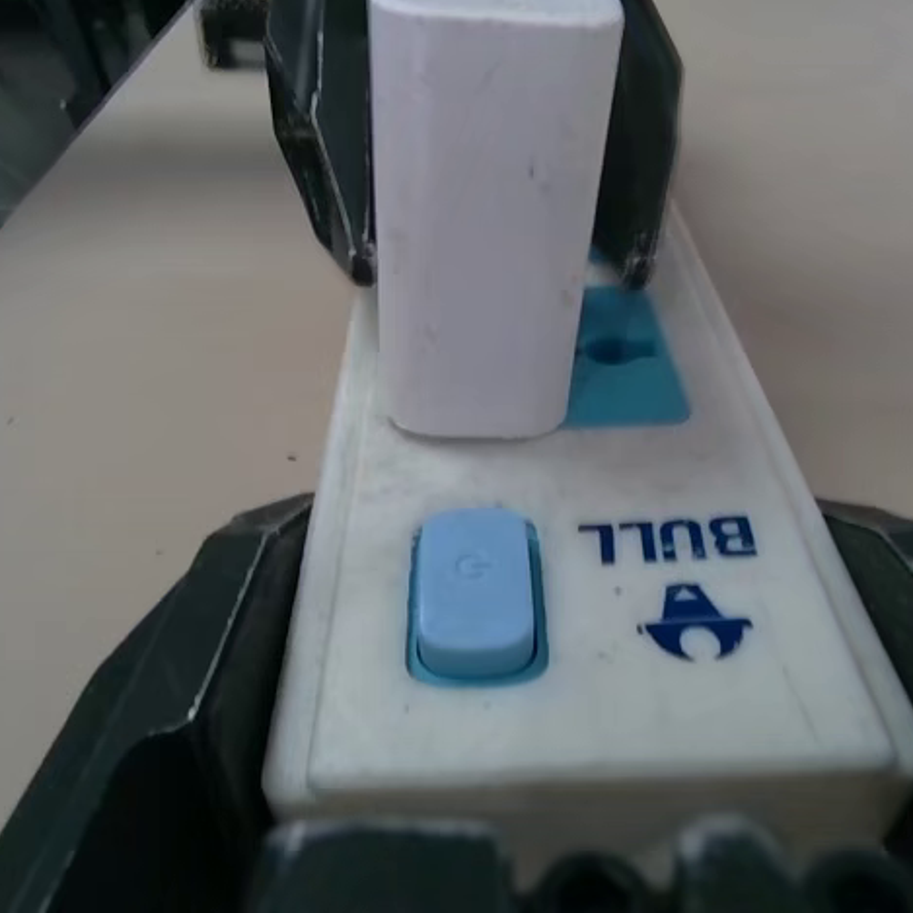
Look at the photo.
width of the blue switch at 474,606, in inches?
About 0.4 in
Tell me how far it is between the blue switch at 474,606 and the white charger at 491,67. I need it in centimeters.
About 4.9 cm
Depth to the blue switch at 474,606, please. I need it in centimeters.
About 7.1 cm
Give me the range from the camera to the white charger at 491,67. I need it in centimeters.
About 6.8 cm
